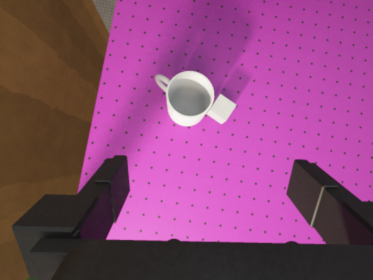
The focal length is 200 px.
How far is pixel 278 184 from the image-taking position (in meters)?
0.45

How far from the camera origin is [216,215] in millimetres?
435

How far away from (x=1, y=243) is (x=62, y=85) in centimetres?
50.7

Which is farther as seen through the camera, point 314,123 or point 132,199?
point 314,123

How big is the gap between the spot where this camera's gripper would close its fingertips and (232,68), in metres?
0.40

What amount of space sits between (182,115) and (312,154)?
318mm

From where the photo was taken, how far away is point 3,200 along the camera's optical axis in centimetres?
54.5

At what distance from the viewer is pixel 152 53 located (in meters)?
0.46

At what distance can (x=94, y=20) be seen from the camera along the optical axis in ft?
2.88

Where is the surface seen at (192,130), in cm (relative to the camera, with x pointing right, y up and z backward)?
(1.3, 2.1, -44.8)

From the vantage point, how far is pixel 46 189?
0.73 metres

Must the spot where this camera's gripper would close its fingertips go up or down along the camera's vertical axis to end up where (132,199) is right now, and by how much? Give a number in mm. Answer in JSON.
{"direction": "down", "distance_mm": 103}

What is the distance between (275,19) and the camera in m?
0.48

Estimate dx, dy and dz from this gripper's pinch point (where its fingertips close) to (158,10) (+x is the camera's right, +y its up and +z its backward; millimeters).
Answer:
(-78, 316, -347)

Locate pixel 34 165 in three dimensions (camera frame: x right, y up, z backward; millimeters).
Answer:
(-477, -78, -641)

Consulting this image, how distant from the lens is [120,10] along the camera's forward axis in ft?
1.51

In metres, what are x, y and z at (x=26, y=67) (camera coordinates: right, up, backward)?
(-0.429, 0.194, -0.549)

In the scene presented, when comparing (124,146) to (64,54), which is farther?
(64,54)

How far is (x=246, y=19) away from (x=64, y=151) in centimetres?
77.5

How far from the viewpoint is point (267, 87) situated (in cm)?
46.7

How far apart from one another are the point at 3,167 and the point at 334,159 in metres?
0.81

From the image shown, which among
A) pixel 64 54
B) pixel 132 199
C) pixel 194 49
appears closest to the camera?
pixel 132 199

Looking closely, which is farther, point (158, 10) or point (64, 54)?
point (64, 54)

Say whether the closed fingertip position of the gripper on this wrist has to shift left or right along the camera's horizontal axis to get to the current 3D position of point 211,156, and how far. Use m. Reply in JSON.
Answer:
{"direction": "right", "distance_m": 0.040}

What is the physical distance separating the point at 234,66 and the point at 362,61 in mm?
312

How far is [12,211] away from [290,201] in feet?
2.42

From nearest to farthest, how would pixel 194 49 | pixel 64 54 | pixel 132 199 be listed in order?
pixel 132 199 < pixel 194 49 < pixel 64 54
